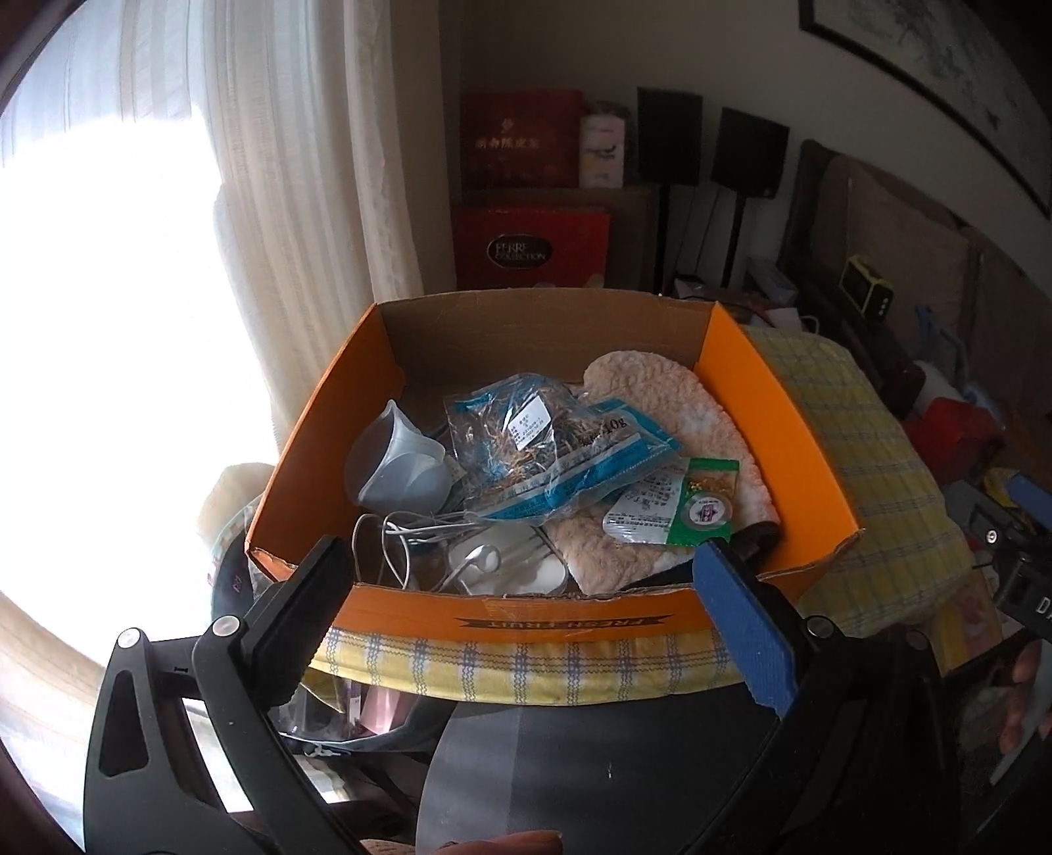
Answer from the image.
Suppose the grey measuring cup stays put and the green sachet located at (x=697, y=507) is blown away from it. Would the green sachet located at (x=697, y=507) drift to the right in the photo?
yes
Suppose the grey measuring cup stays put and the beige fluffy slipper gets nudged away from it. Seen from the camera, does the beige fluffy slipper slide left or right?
right
